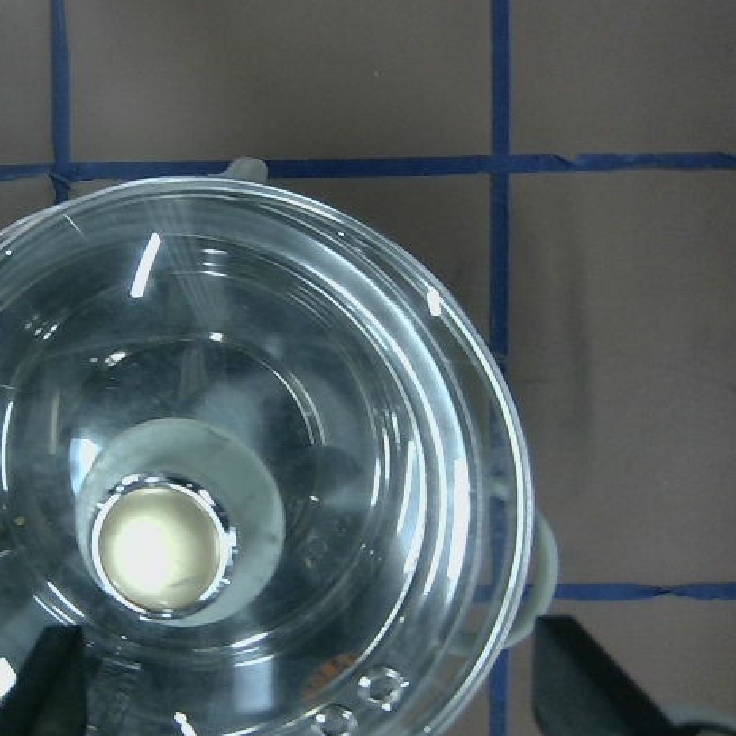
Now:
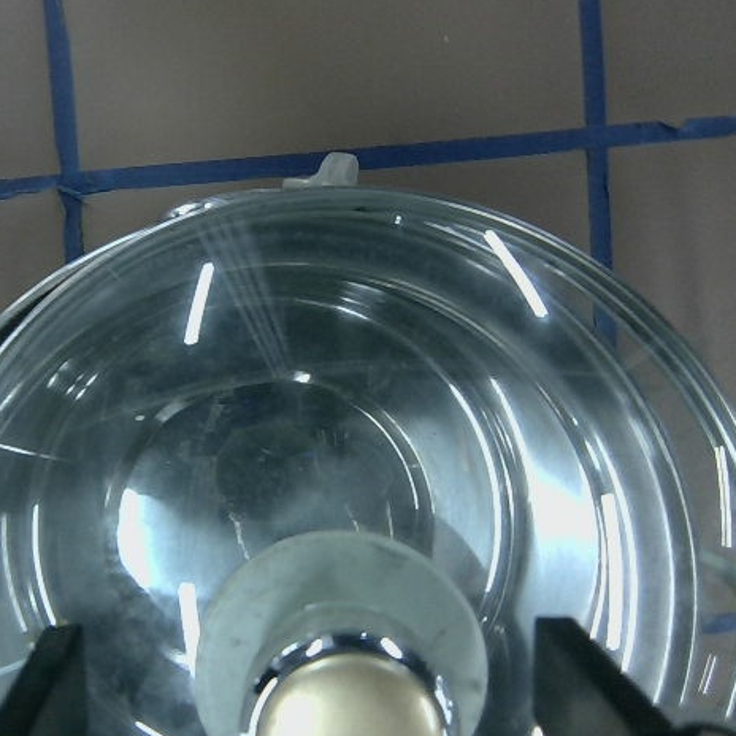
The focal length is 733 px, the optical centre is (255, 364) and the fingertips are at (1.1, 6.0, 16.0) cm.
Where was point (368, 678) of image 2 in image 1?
[185, 507]
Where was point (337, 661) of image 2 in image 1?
[165, 493]
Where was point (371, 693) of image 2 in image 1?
[186, 519]
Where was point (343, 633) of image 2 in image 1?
[174, 477]
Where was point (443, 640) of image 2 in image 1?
[251, 503]
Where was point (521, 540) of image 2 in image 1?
[392, 488]
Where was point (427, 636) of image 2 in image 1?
[239, 498]
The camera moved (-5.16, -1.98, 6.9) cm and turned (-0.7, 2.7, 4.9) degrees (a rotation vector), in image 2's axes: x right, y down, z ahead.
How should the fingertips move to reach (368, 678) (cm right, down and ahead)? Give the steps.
In image 1: (185, 507)
Lens distortion: small
Corrected for the turn = (185, 507) rotated by (0.7, -2.7, -4.9) degrees = (162, 505)
Disparity in x = 162 - 368 = -206 px
Pixels from centre = 162 - 255 = -93 px
Depth = (focal length * move right - pixels from centre * move ahead) / disparity = (733 * (-5.16) - (-93) * 6.9) / (-206) = (-3782.28 - (-641.7)) / (-206) = -3140.58 / (-206) = 15.2 cm
Right of the camera = (x - centre x) * depth / focal length = (368 - 255) * 15.2 / 733 = 2.3 cm
Down from the camera = (y - centre y) * depth / focal length = (678 - 364) * 15.2 / 733 = 6.5 cm
Offset = (right, down, depth) - fingertips = (2.3, 6.5, 15.2) - (1.1, 6.0, 16.0) = (1.2, 0.5, -0.8) cm
If I closed now, would that point be between the fingertips? yes
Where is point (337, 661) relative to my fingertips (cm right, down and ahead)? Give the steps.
In image 1: (165, 493)
Lens distortion: small
Corrected for the turn = (165, 493) rotated by (0.7, -2.7, -4.9) degrees = (141, 493)
Disparity in x = 141 - 337 = -196 px
Pixels from centre = 141 - 255 = -114 px
Depth = (focal length * move right - pixels from centre * move ahead) / disparity = (733 * (-5.16) - (-114) * 6.9) / (-196) = (-3782.28 - (-786.6)) / (-196) = -2995.68 / (-196) = 15.3 cm
Right of the camera = (x - centre x) * depth / focal length = (337 - 255) * 15.3 / 733 = 1.7 cm
Down from the camera = (y - centre y) * depth / focal length = (661 - 364) * 15.3 / 733 = 6.2 cm
Offset = (right, down, depth) - fingertips = (1.7, 6.2, 15.3) - (1.1, 6.0, 16.0) = (0.6, 0.2, -0.7) cm
If I closed now, would that point be between the fingertips? yes
